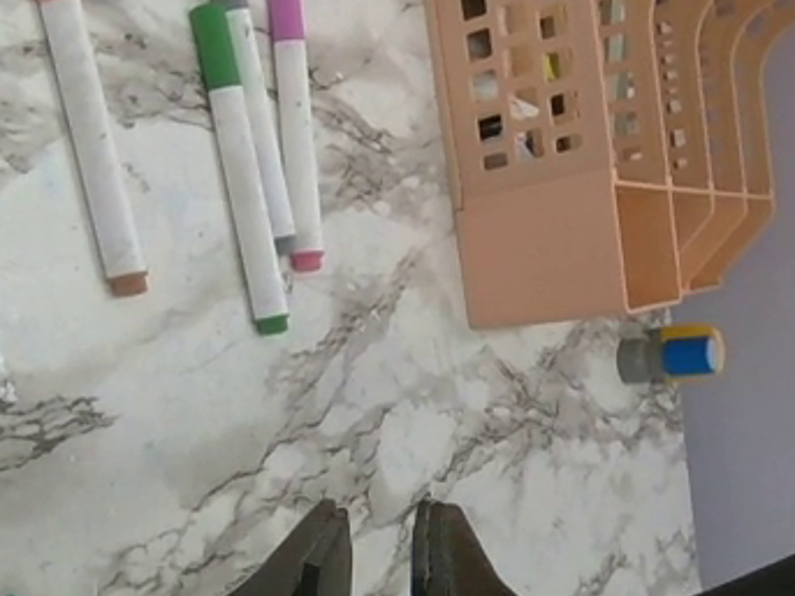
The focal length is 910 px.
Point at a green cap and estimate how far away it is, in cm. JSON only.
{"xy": [212, 19], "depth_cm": 33.1}
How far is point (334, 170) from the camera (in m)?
0.398
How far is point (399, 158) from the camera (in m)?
0.439
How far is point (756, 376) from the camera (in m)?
0.743
